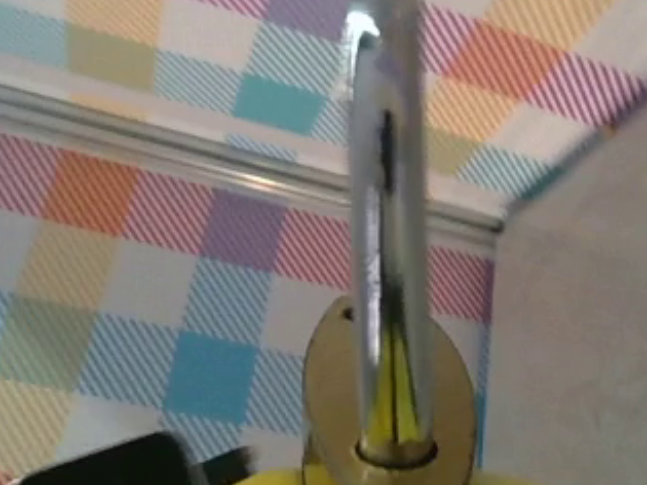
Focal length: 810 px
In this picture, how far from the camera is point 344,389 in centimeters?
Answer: 8 cm.
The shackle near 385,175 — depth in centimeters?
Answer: 6 cm.
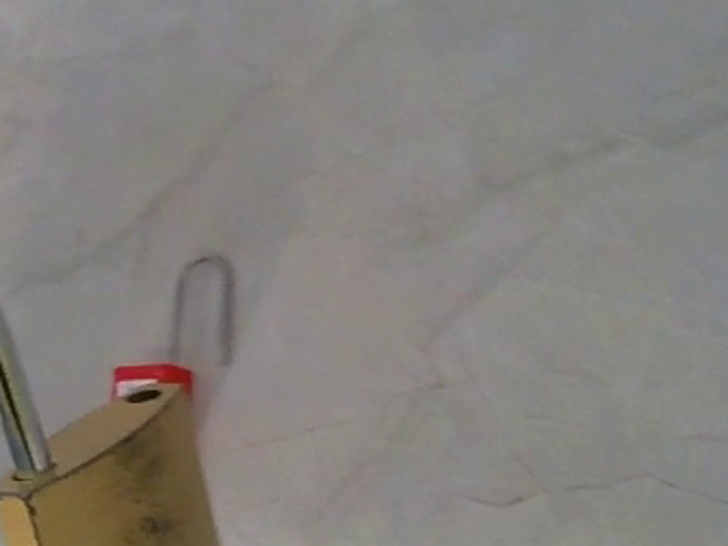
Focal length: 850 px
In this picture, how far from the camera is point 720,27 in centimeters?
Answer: 33 cm.
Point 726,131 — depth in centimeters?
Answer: 32 cm.
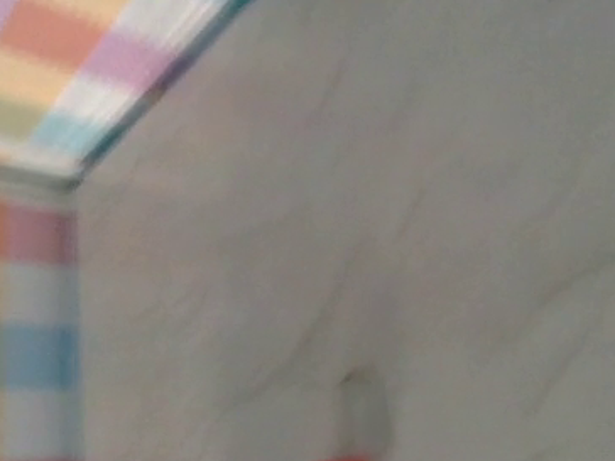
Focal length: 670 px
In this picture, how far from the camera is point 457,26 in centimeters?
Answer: 43 cm.
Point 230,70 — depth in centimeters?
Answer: 64 cm.
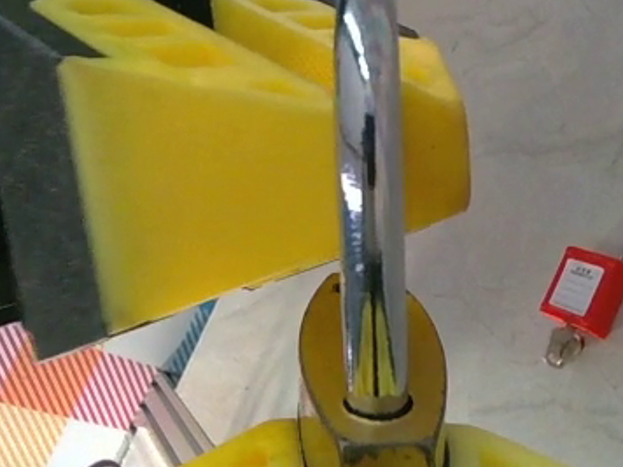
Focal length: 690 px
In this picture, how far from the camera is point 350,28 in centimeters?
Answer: 6 cm.
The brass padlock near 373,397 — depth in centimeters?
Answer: 7 cm.
